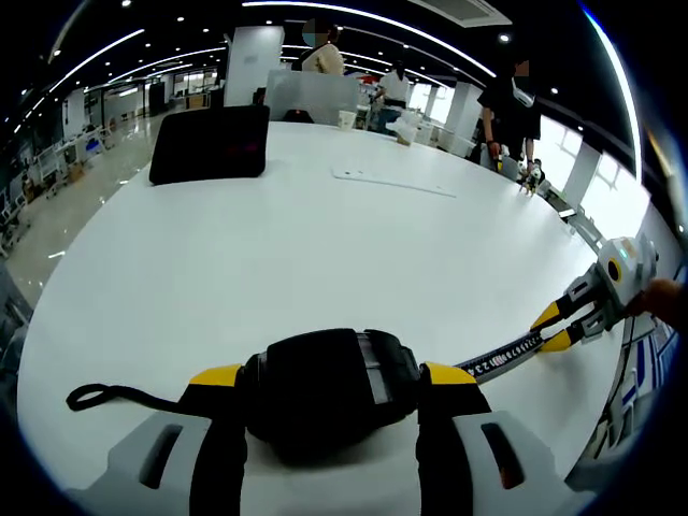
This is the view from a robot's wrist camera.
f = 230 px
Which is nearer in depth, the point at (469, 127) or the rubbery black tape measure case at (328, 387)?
rubbery black tape measure case at (328, 387)
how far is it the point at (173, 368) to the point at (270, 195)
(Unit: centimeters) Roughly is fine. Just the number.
27
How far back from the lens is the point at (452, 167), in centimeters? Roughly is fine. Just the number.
75
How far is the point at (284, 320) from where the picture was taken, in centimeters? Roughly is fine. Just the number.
18
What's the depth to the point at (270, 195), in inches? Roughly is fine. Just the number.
13
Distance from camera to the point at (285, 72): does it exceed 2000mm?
No
